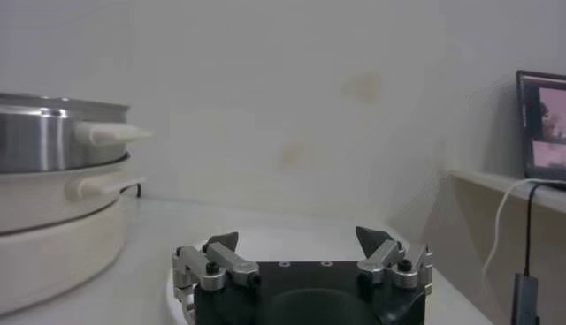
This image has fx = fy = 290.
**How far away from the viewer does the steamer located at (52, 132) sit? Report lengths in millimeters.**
approx. 286mm

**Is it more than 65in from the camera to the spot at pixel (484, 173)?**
no

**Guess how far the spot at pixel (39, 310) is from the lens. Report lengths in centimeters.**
approx. 30.9cm

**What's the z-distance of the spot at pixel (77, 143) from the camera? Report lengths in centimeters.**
approx. 30.9cm

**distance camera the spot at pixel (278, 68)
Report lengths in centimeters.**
approx. 67.2cm

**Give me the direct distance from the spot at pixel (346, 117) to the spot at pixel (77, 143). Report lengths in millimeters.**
approx. 536mm

